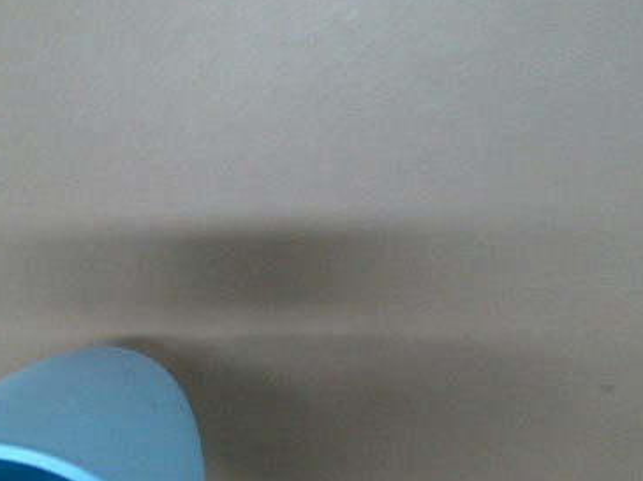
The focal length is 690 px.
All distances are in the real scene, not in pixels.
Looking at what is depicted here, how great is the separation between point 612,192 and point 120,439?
0.178 meters

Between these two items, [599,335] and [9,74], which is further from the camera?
[599,335]

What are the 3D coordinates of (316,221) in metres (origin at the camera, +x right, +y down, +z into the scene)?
(-0.002, -0.006, 0.235)

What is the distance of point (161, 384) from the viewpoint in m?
0.215

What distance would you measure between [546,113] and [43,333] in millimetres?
188

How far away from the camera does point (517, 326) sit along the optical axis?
0.245 m

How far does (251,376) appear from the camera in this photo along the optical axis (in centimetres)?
24.3

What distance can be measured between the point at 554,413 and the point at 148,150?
17.0 cm

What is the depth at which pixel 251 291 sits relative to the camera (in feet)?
0.780

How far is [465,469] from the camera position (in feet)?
0.831

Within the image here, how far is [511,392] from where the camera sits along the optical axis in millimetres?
249

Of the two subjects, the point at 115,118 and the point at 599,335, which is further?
the point at 599,335

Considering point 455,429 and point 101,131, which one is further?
point 455,429

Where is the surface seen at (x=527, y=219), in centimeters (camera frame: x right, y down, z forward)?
(6.8, -0.7, 23.8)

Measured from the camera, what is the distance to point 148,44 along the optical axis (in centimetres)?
22.2

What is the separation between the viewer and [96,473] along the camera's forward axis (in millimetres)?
121

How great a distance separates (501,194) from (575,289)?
0.139 ft

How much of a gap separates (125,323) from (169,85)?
84 mm

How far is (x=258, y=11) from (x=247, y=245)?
0.249 ft

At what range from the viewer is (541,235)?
0.240 metres

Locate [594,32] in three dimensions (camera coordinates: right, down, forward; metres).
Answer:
(0.084, -0.064, 0.229)
